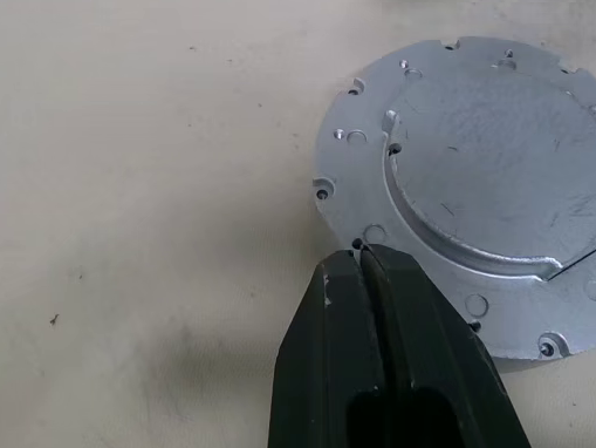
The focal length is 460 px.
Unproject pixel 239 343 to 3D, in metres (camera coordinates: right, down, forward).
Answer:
(-0.015, 0.031, 0.122)

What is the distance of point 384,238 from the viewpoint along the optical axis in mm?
114

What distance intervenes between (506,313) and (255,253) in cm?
6.7

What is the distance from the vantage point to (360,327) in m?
0.069

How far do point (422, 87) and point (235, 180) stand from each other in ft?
0.200

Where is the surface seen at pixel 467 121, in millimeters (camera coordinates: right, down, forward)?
(45, -27, 121)

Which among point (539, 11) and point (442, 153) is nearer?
point (442, 153)

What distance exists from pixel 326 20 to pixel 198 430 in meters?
0.145

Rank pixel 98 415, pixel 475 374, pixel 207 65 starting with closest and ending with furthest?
pixel 475 374 → pixel 98 415 → pixel 207 65

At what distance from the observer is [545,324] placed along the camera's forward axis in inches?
4.06

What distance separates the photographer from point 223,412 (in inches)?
4.51

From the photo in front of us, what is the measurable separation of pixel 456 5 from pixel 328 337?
163 millimetres

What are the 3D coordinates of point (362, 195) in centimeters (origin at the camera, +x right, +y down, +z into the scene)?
(1.6, -0.7, 11.8)

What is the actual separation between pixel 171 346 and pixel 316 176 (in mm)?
58

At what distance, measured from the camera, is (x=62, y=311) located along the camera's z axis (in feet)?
0.404

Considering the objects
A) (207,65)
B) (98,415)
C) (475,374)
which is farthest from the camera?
(207,65)

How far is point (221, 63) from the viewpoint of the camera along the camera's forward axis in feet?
0.528

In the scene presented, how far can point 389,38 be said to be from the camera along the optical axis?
0.170 m

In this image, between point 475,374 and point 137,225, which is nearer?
point 475,374

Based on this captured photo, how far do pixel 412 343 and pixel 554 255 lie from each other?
60 millimetres

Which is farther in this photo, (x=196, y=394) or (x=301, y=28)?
(x=301, y=28)

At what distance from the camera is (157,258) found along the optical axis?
0.130 meters

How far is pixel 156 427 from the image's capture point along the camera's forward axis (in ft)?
0.370
